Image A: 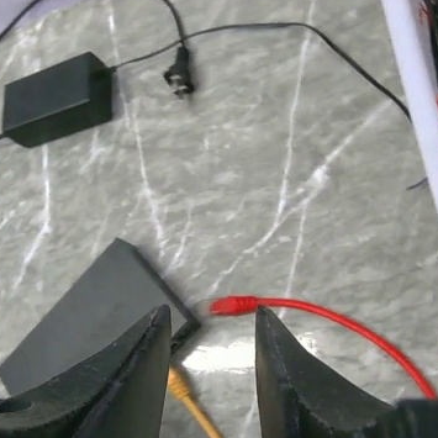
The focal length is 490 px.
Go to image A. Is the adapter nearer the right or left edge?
Left.

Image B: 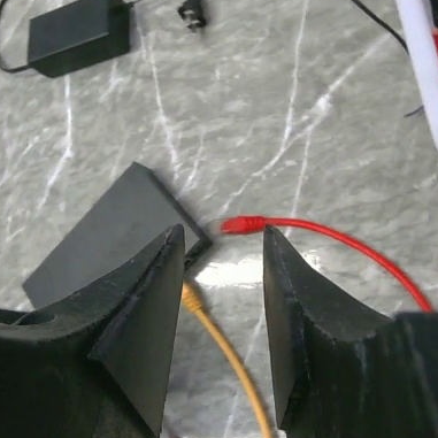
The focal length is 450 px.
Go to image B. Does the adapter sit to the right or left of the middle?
Left.

